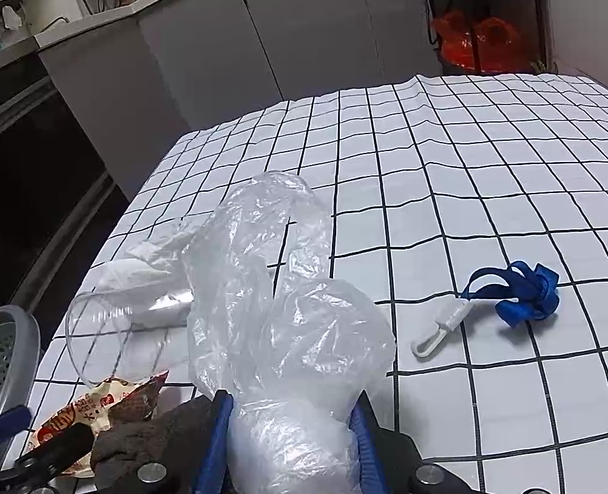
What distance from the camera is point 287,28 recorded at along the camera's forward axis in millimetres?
1029

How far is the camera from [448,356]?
0.573 feet

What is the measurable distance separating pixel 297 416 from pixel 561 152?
0.34 metres

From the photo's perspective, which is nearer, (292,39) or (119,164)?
(119,164)

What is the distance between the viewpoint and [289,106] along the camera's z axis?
0.54 meters

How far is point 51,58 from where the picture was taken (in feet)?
2.14

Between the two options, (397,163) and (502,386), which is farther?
(397,163)

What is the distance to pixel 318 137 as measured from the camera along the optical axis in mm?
419

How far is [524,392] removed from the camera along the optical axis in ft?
0.48

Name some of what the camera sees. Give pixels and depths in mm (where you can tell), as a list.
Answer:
- white clip (451, 315): 175 mm
- crumpled clear plastic bag (281, 328)

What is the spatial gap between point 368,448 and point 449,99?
0.45 metres

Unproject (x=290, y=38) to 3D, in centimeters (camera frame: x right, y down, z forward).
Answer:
(-3.6, -66.8, 105.2)

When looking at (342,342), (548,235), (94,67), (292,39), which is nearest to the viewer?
(342,342)

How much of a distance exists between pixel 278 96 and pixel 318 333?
3.966ft

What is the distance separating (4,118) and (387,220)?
0.73 meters

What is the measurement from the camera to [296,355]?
11.2 centimetres

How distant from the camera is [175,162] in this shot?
20.06 inches

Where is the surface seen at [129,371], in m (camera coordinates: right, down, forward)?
(-0.124, 0.084, 0.232)
